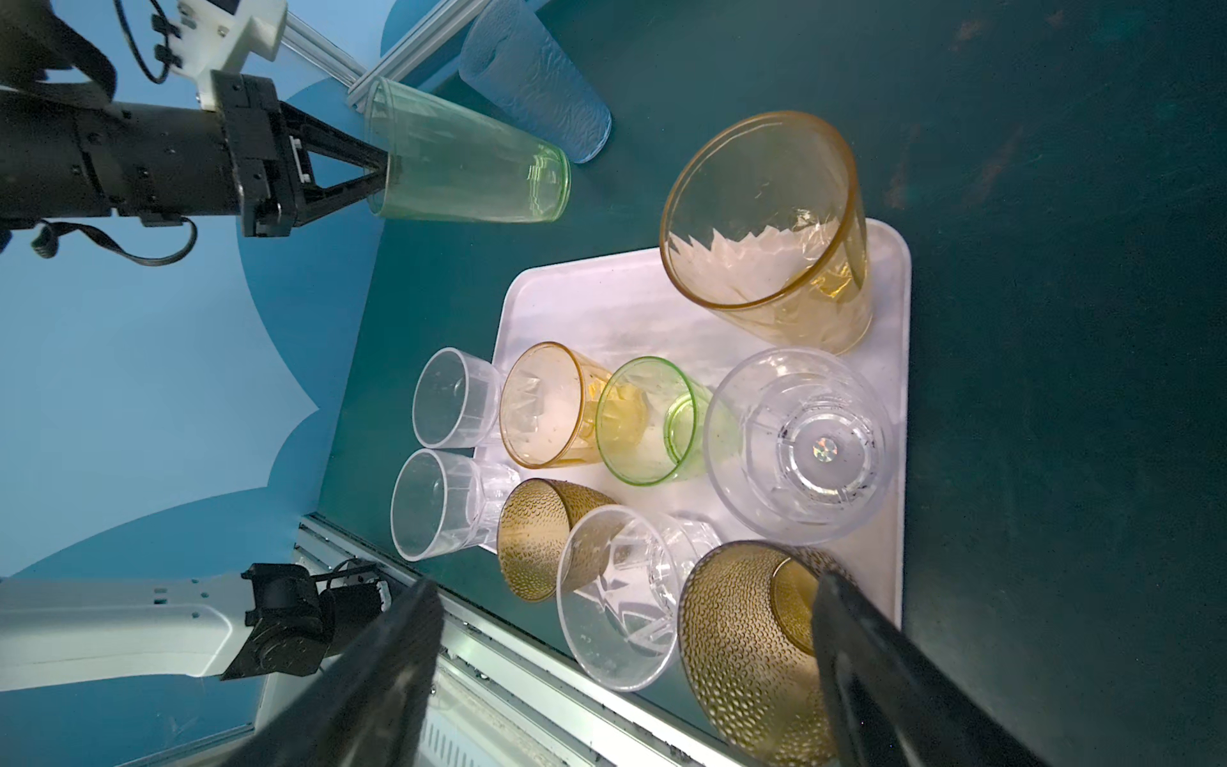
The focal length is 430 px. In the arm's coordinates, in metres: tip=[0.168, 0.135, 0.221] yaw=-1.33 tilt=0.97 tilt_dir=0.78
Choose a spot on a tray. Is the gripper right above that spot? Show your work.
Tray: at (607, 305)
Where the gripper would land: (778, 553)
Offset right in the picture ≈ -0.165 m
Offset up in the picture ≈ 0.188 m
Picture right, in the arm's axes = (cos(yaw), sin(yaw)) = (cos(-1.33), sin(-1.33)) = (0.238, -0.971)
Picture up, in the arm's axes = (-sin(yaw), cos(yaw)) = (0.971, 0.238)
Move = offset right × picture right + offset up × picture up = -0.165 × (0.238, -0.971) + 0.188 × (0.971, 0.238) = (0.143, 0.205) m
Target = tip + move = (0.168, 0.135) + (0.143, 0.205) = (0.311, 0.340) m
Length of the move = √(0.143² + 0.205²) = 0.250 m
Lined up (within 0.02 m)? 0.250 ≥ 0.02, so no
